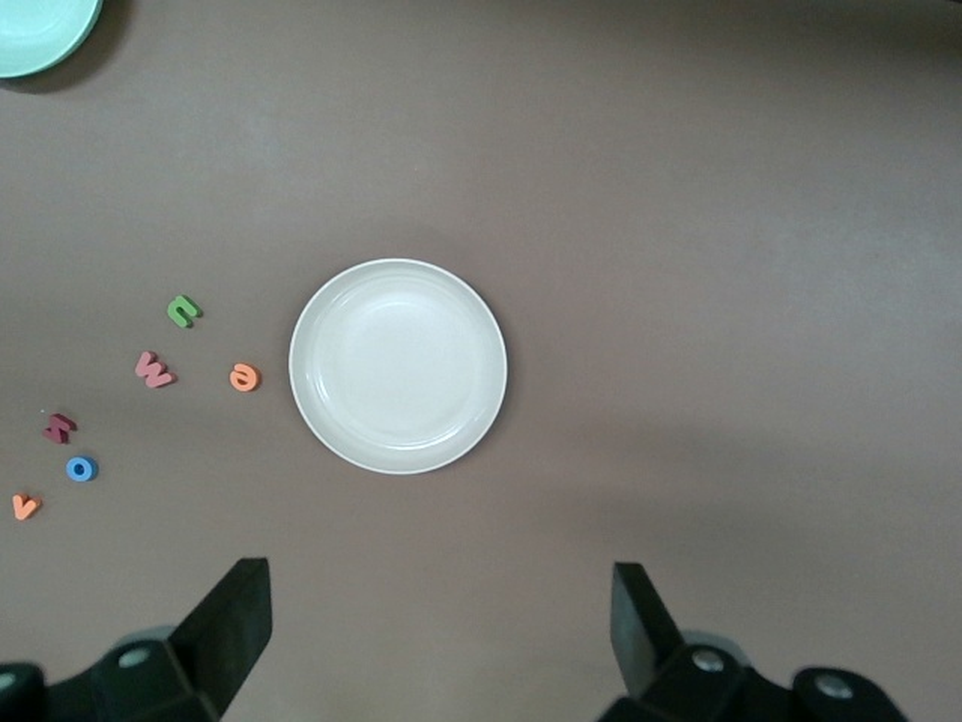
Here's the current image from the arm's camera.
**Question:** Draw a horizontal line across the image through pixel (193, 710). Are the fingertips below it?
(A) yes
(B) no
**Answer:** (B)

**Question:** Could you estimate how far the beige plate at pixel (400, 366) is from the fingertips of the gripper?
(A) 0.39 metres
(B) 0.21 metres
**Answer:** (A)

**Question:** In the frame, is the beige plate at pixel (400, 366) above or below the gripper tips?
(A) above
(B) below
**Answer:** (A)

